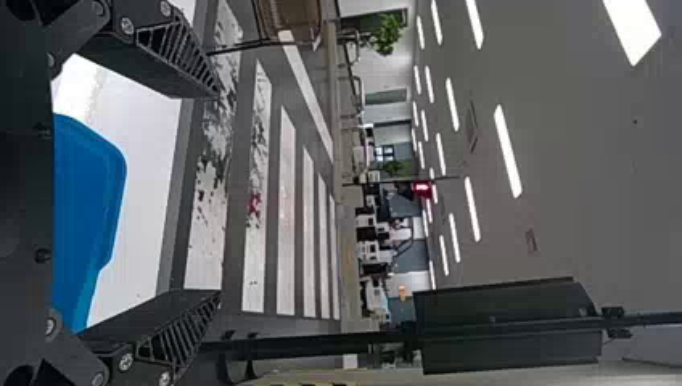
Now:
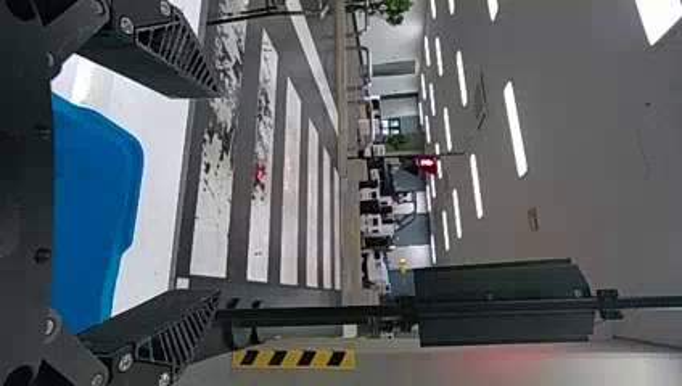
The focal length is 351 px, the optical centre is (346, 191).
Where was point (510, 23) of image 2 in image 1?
[496, 50]
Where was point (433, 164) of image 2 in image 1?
[428, 189]
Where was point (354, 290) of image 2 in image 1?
[354, 319]
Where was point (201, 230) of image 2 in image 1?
[195, 260]
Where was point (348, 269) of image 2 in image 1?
[346, 297]
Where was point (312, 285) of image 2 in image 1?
[310, 315]
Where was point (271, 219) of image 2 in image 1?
[266, 247]
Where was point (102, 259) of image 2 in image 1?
[77, 276]
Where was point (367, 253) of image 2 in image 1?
[365, 280]
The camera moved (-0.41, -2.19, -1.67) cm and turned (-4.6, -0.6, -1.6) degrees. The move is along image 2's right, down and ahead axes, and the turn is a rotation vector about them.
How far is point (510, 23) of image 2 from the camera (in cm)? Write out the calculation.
In image 1: (496, 50)
Lens distortion: small
With the camera's turn undone = (496, 50) rotated by (4.6, 0.6, 1.6) degrees = (510, 20)
Shift in y = 20 − 23 = -3 px, too small to triangulate
Depth ≈ 443.0 cm
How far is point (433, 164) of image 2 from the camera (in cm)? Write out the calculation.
In image 1: (428, 189)
Lens distortion: small
With the camera's turn undone = (428, 189) rotated by (4.6, 0.6, 1.6) degrees = (433, 163)
Shift in y = 163 − 164 = -1 px, too small to triangulate
Depth ≈ 694.2 cm
